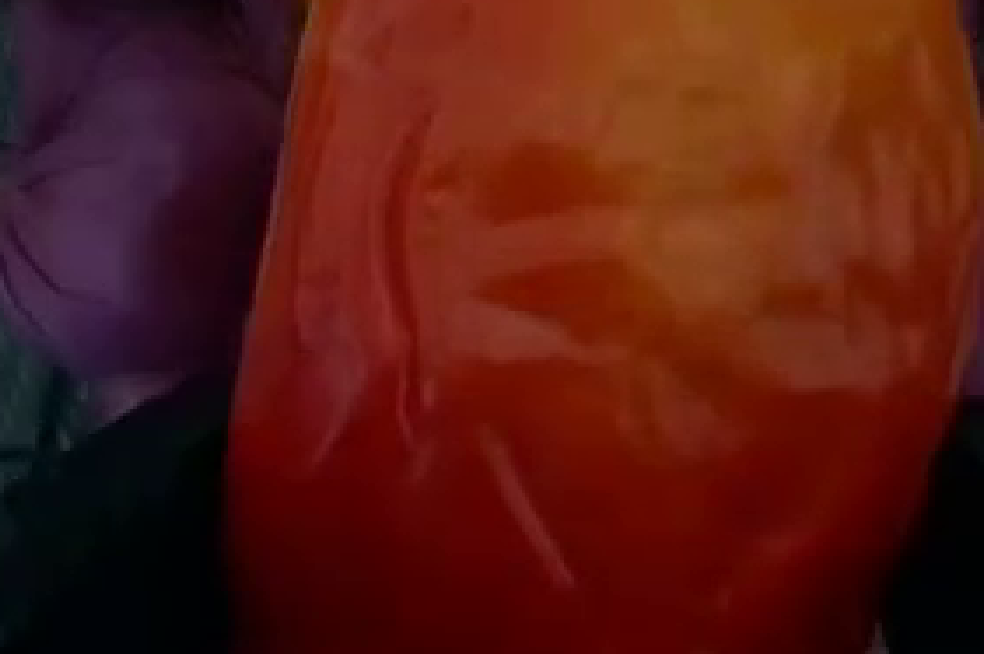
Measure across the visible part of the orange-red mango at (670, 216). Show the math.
Physical size ≈ 5.0 cm
Opposite edges: (290, 142), (977, 277)
Size in the image = √((977 - 290)² + (277 - 142)²) = 700 px
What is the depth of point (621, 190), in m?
0.071
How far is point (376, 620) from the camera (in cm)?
7.6
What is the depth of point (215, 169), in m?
0.155
